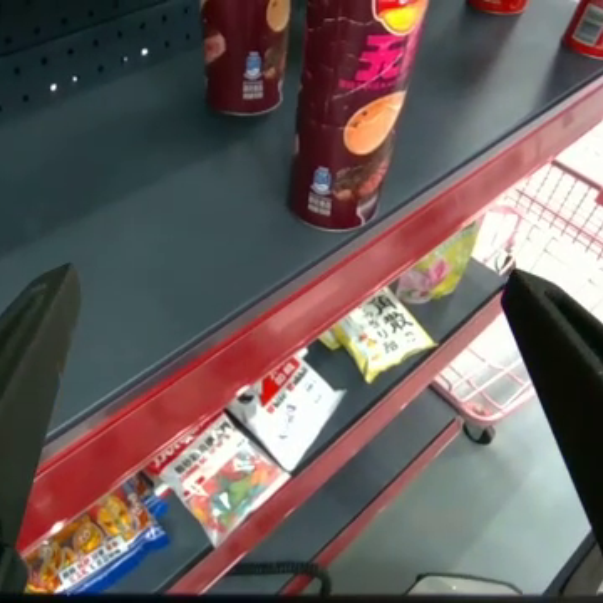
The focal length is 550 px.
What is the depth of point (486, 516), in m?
1.212
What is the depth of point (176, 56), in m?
0.538
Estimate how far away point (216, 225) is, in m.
0.388
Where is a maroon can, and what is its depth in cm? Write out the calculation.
Position in the image: (233, 89)
Endpoints: (205, 57), (285, 57)
Size in pixels = 285 - 205 = 80 px
True size ≈ 6.2 cm
Depth = focal length · true size / size in pixels = 550 · 6.2 / 80 = 42.6 cm
